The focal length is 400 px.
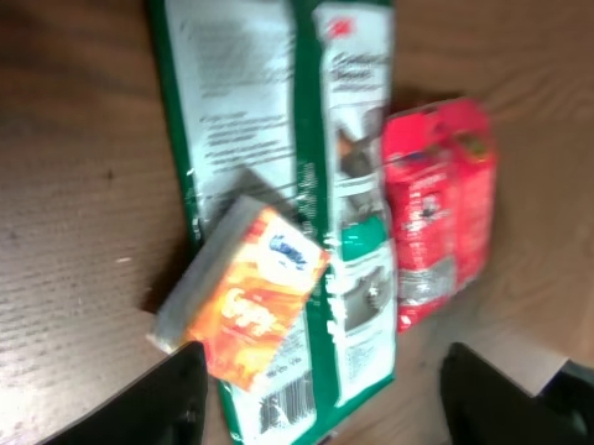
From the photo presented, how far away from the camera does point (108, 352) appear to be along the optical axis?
0.176 metres

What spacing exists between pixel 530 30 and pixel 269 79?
30.0 cm

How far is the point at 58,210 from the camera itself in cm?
15.3

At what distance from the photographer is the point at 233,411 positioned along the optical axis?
0.214m

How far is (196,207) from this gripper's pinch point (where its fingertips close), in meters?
0.104

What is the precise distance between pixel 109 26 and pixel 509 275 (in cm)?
44.4

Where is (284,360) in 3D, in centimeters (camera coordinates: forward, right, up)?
(22.3, -0.7, -7.6)

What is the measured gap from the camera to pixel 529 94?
37.2 cm

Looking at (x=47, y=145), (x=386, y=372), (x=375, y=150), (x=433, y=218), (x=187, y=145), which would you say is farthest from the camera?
(x=386, y=372)

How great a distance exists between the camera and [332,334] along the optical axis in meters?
0.240

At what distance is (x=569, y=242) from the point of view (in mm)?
559

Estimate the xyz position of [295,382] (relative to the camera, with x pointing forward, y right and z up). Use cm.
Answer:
(23.1, -0.1, -9.2)

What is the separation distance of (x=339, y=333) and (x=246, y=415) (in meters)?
0.069

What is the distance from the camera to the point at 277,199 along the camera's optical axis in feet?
0.653

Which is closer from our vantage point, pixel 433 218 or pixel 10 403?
pixel 10 403

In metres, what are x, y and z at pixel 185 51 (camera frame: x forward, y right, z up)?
(0.157, -0.043, 0.066)

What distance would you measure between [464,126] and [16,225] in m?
0.255

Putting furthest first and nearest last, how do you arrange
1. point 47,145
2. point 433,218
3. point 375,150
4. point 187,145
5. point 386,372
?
point 386,372 > point 433,218 > point 375,150 > point 187,145 > point 47,145

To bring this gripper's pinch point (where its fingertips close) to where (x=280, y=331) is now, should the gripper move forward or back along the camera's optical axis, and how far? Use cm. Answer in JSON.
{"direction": "forward", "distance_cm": 9.1}

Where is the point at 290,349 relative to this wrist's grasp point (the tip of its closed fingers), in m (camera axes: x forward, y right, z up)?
(0.130, -0.008, -0.037)

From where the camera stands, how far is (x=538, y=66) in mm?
372

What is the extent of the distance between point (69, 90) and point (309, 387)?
0.194 meters

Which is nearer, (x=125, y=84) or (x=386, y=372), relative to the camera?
(x=125, y=84)

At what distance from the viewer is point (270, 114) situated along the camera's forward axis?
18.3cm

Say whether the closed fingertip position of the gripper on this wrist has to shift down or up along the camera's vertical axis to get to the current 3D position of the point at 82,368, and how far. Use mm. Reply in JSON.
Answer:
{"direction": "down", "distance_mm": 27}

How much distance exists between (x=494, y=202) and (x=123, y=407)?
381 mm
